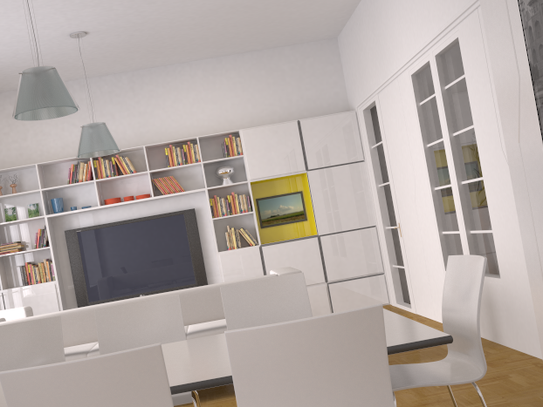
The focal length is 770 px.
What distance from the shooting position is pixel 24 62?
28.3ft

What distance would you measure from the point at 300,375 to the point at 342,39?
809 cm

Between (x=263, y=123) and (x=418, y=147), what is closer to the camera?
(x=418, y=147)

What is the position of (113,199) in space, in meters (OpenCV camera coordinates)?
(-1.96, -0.05, 9.56)

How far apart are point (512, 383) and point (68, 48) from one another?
586 centimetres

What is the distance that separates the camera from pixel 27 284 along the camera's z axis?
9434mm

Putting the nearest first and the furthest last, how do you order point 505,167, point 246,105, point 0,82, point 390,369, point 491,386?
1. point 390,369
2. point 491,386
3. point 505,167
4. point 0,82
5. point 246,105

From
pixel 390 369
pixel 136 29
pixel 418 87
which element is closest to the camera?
pixel 390 369

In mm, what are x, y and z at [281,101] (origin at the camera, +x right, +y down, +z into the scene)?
(128, -1324, 10108)

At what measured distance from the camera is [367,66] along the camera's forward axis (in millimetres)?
8856

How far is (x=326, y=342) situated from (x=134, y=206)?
25.6ft

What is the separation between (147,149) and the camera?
985 cm

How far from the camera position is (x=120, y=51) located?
8915 mm

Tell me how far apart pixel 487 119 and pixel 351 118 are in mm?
4260

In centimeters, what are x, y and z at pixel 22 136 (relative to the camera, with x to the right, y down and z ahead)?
(-318, -86, 982)

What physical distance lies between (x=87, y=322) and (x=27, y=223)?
14.5ft

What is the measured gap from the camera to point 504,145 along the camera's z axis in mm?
5357

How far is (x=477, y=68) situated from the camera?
5615mm

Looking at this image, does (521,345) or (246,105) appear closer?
(521,345)

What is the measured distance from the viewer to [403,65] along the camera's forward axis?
7.30m

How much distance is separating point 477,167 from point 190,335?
2.55 m

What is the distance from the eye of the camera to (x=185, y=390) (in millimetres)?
2637
